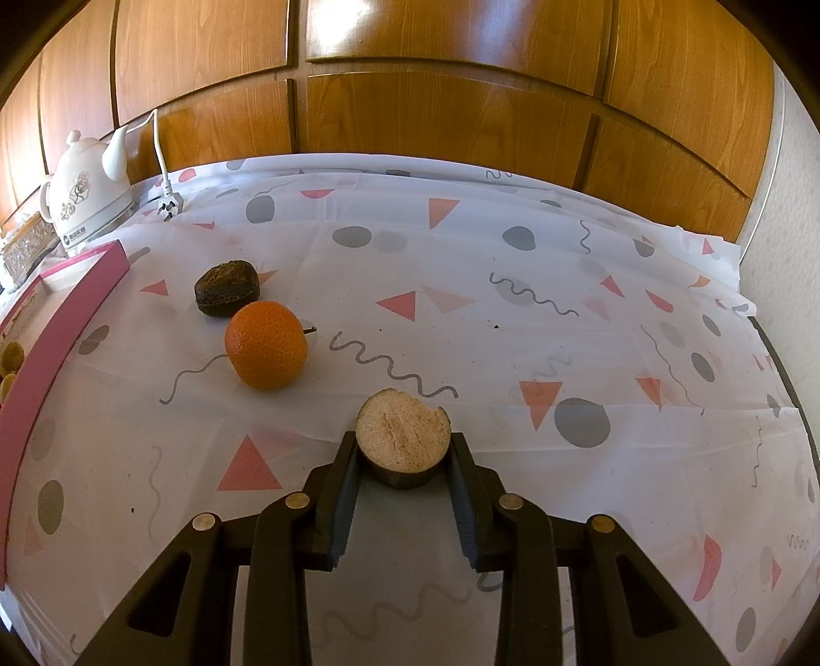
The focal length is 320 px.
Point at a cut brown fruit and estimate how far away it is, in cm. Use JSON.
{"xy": [403, 436], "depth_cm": 10.5}
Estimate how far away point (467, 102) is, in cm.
28.4
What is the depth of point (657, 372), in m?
0.161
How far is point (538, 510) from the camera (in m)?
0.071
